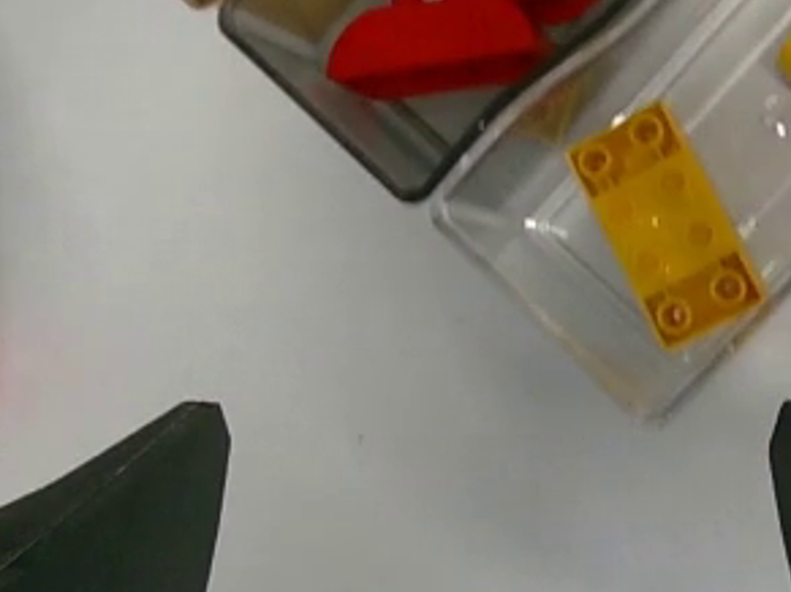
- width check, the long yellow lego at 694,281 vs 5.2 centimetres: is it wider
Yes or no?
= no
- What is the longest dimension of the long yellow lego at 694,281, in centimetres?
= 6.1
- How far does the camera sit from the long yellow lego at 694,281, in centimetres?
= 28.8
